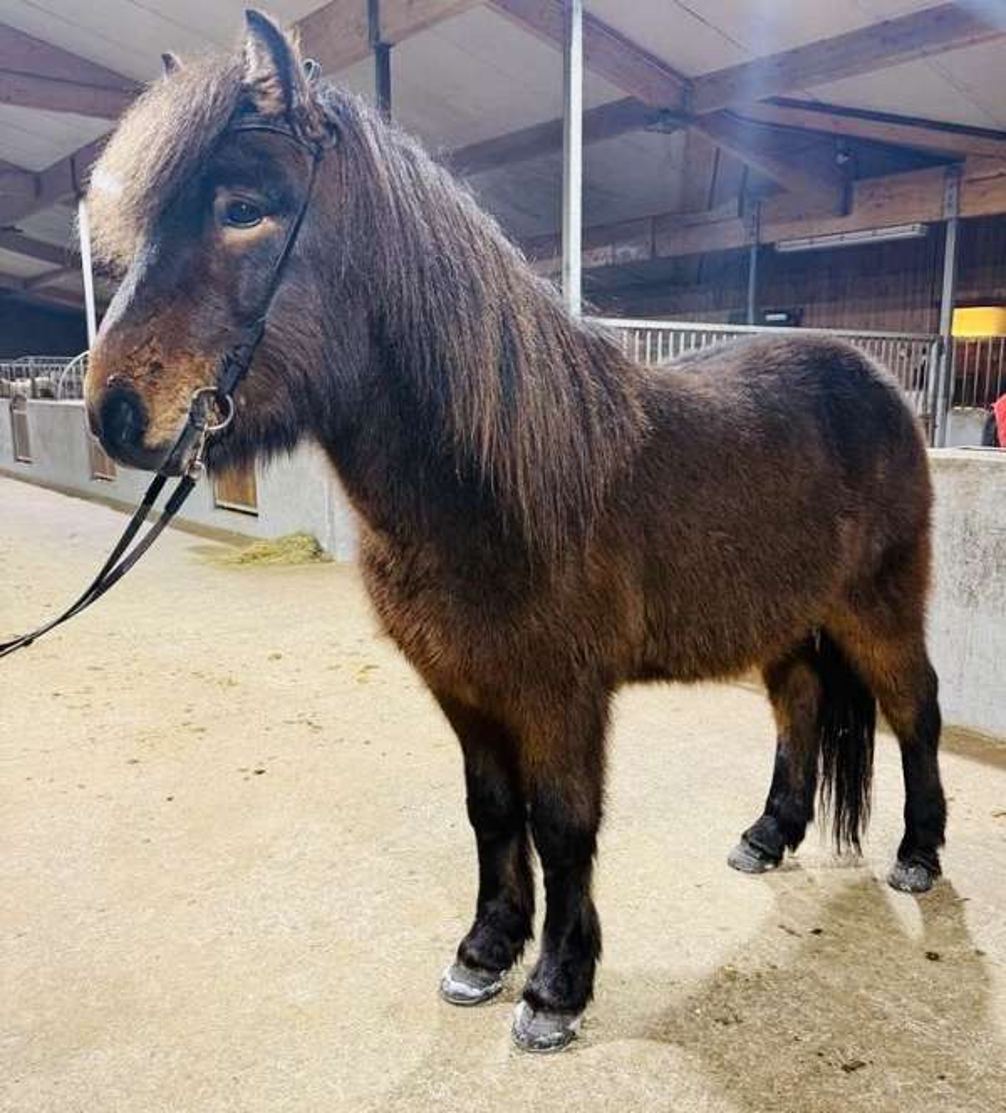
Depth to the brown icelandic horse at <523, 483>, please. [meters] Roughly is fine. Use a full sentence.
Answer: From the lens, the brown icelandic horse at <523, 483> is about 2.10 meters away.
